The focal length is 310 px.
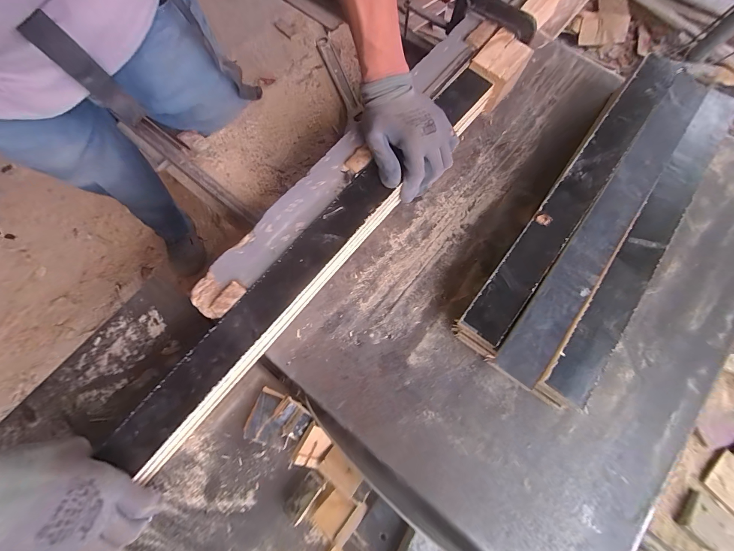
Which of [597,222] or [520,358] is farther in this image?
[597,222]

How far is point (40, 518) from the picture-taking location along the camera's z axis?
10.16 inches

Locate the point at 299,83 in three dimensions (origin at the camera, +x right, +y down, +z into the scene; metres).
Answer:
(-0.139, -0.392, 0.639)

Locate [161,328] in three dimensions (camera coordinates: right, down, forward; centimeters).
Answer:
(-27.0, 7.0, 41.1)

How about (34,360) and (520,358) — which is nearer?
(520,358)

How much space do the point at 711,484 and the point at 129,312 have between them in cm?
83.9

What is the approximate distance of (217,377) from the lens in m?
0.33

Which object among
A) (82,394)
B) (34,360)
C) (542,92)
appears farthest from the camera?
(34,360)

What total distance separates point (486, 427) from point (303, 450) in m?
0.22

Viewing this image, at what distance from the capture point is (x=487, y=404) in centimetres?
38.7

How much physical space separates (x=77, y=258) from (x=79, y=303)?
0.19 meters

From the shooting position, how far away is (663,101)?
0.46 metres

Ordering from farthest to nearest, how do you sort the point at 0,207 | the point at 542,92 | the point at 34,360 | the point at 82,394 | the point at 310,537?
1. the point at 0,207
2. the point at 34,360
3. the point at 542,92
4. the point at 82,394
5. the point at 310,537

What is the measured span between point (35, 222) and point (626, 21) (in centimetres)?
281.8

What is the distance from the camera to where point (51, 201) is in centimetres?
132.1

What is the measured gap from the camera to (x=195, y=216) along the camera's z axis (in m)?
1.28

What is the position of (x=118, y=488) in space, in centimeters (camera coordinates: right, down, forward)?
(-23.2, 19.9, 29.1)

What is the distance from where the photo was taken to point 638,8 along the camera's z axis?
1.67 meters

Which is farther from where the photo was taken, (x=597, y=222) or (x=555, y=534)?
(x=597, y=222)

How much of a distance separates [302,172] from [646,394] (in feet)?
1.99

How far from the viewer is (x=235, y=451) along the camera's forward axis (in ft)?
1.21

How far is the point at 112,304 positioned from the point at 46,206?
579 mm

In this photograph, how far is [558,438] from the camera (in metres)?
0.38
